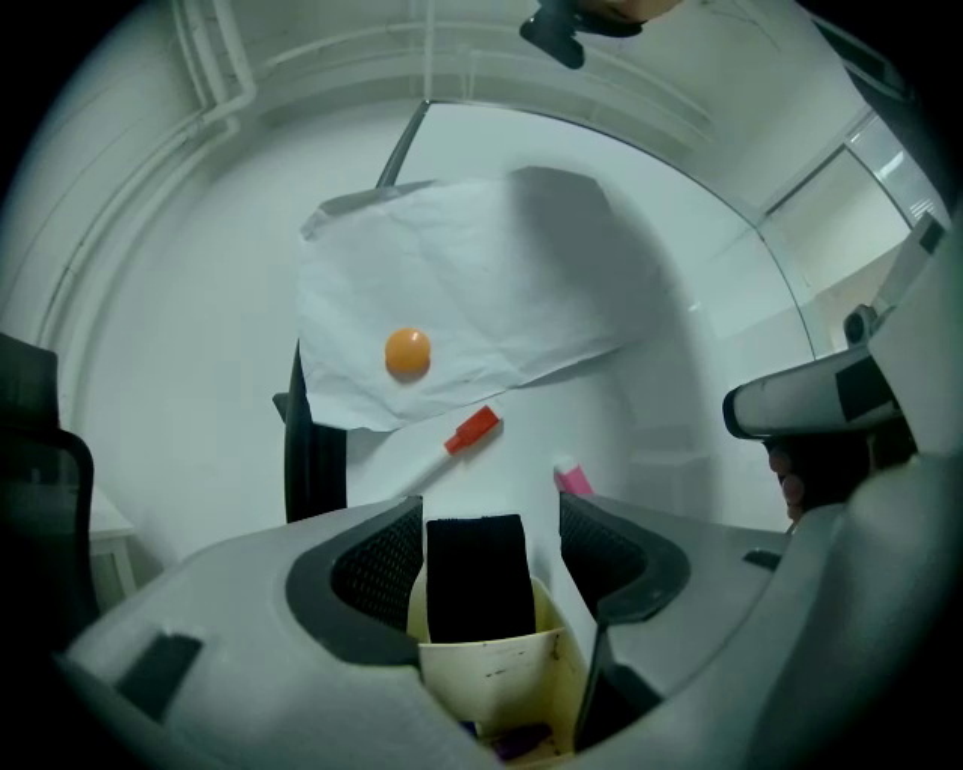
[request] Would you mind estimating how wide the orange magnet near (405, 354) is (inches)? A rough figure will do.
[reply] about 1 in
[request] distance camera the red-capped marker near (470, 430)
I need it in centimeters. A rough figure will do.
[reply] about 13 cm
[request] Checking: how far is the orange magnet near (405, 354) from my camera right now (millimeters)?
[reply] about 138 mm
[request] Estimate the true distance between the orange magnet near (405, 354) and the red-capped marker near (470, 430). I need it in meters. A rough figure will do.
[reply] about 0.06 m
